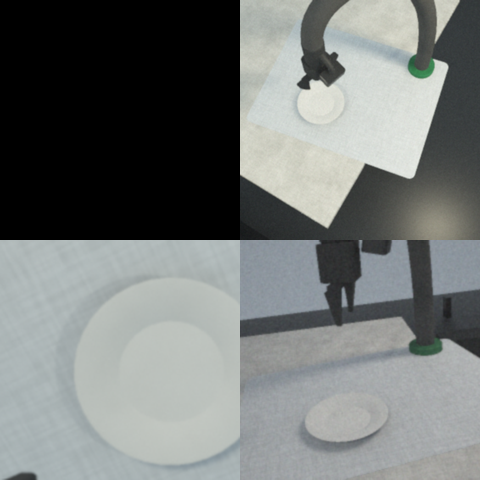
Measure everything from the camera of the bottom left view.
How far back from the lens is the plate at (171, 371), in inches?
Estimated at 11.3 inches.

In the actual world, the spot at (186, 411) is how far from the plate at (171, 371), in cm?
They're about 3.7 centimetres apart.

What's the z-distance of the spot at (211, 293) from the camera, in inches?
10.2 inches or so.

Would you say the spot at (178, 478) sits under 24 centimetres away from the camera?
No

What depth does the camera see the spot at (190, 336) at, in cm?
28.0 centimetres from the camera.

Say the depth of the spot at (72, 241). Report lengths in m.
Somewhere near 0.278 metres.

